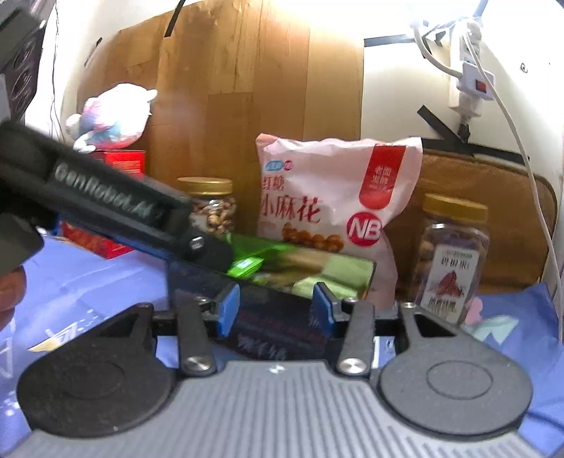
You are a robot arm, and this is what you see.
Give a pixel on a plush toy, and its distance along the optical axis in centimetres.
(109,116), 36.3 cm
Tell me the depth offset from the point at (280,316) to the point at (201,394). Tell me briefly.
-16.0 cm, approximately.
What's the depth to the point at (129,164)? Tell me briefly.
Depth: 43.0 cm.
